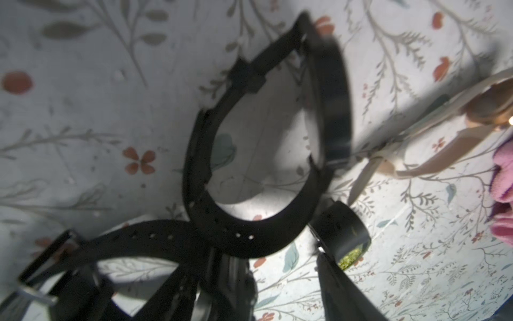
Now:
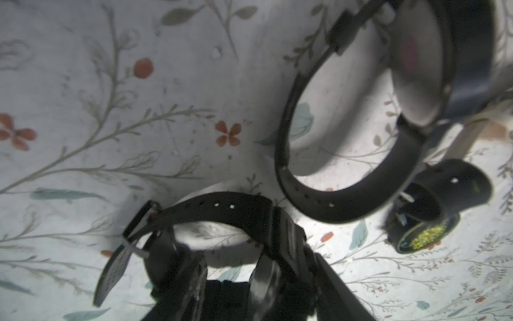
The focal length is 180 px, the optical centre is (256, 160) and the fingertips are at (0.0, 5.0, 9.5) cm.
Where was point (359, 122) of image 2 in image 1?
[282, 154]
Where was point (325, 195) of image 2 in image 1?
[247, 226]
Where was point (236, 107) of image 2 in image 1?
[147, 134]
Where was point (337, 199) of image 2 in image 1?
[256, 231]
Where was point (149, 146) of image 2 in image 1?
[32, 173]
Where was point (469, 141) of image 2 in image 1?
[368, 175]
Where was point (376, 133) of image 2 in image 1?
[298, 164]
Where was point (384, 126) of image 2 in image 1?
[305, 158]
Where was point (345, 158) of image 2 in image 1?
[272, 186]
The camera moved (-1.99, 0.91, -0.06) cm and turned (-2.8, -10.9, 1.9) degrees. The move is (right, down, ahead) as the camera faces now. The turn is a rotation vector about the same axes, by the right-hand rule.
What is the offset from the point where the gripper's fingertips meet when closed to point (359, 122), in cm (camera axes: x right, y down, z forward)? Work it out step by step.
Match in image 1: (282, 154)
Lens distortion: small
Without the rotation = (282, 154) rotated by (2.8, 10.9, -1.9) degrees = (318, 143)
Shift in x = 318 - 359 = -41 px
Pixels from centre = 318 - 256 = 62 px
Depth = (focal length · move right - pixels from centre · move ahead) / shift = (180 · (-1.99) - 62 · (-0.06)) / (-41) = (-358.2 - (-3.72)) / (-41) = -354.48 / (-41) = 8.6 cm
Right of the camera = (x - centre x) · depth / focal length = (359 - 256) · 8.6 / 180 = 4.9 cm
Down from the camera = (y - centre y) · depth / focal length = (122 - 160) · 8.6 / 180 = -1.8 cm
From the fingertips = (right, down, depth) - fingertips = (4.9, -1.8, 8.6) - (0.0, 5.0, 9.5) = (4.9, -6.8, -0.9) cm
Between the fingers? no
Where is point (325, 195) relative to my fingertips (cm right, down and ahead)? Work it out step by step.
Match in image 1: (247, 226)
Lens distortion: small
Without the rotation = (247, 226) rotated by (2.8, 10.9, -1.9) degrees = (283, 216)
Shift in x = 283 - 325 = -42 px
Pixels from centre = 283 - 256 = 27 px
Depth = (focal length · move right - pixels from centre · move ahead) / shift = (180 · (-1.99) - 27 · (-0.06)) / (-42) = (-358.2 - (-1.62)) / (-42) = -356.58 / (-42) = 8.5 cm
Right of the camera = (x - centre x) · depth / focal length = (325 - 256) · 8.5 / 180 = 3.3 cm
Down from the camera = (y - centre y) · depth / focal length = (195 - 160) · 8.5 / 180 = 1.7 cm
From the fingertips = (right, down, depth) - fingertips = (3.3, 1.7, 8.5) - (0.0, 5.0, 9.5) = (3.3, -3.3, -1.0) cm
Between the fingers? no
